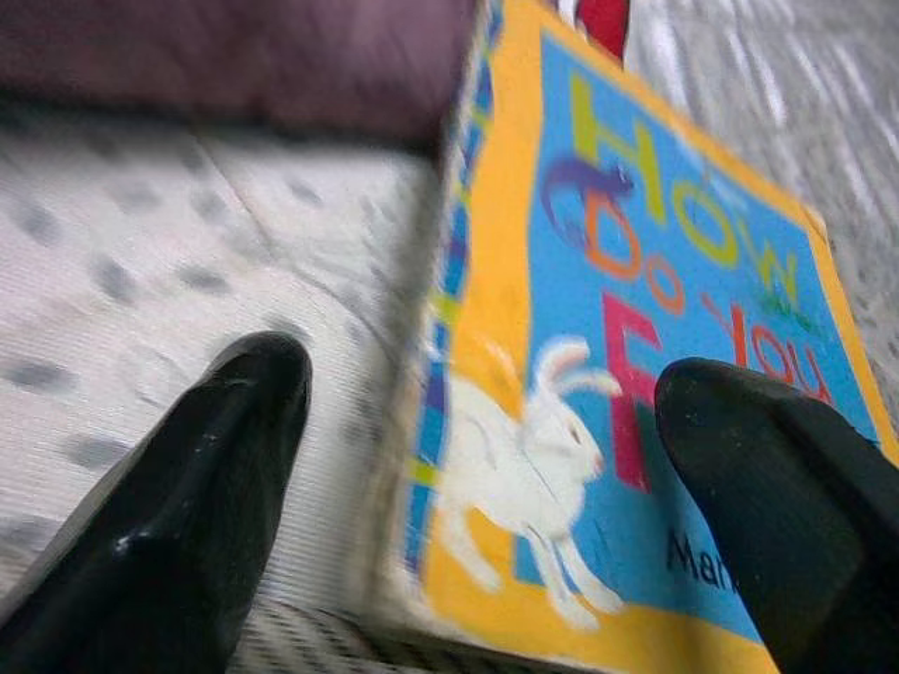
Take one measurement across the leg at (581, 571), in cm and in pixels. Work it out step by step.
Real span ≈ 1.3 cm
Endpoints: (558, 542), (613, 611)
Span in the image = √((613 - 558)² + (611 - 542)²) = 88 px
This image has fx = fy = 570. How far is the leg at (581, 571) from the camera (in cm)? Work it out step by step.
Depth = focal length · real span / span in the image = 570 · 1.3 / 88 = 8.4 cm
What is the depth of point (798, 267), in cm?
19.0
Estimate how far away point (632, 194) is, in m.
0.15
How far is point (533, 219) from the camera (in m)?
0.12
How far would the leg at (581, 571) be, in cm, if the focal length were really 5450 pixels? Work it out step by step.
Depth = focal length · real span / span in the image = 5450 · 1.3 / 88 = 80.5 cm
